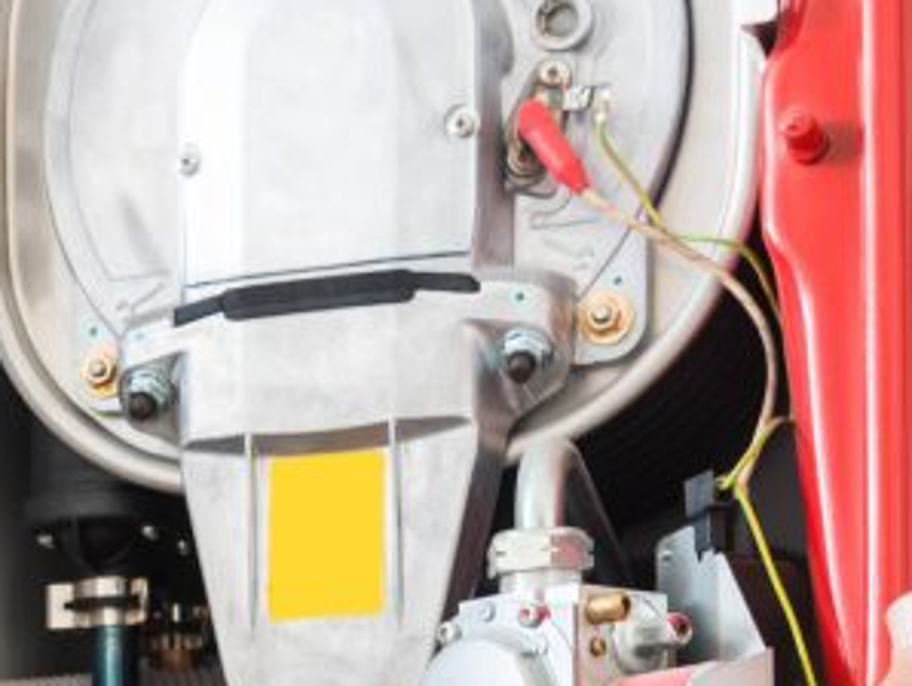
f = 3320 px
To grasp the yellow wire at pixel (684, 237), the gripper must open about 2 mm.
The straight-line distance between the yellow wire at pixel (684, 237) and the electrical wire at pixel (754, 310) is 46 mm.
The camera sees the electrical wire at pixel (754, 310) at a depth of 971 mm.
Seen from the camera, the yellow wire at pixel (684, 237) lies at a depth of 1004 mm.
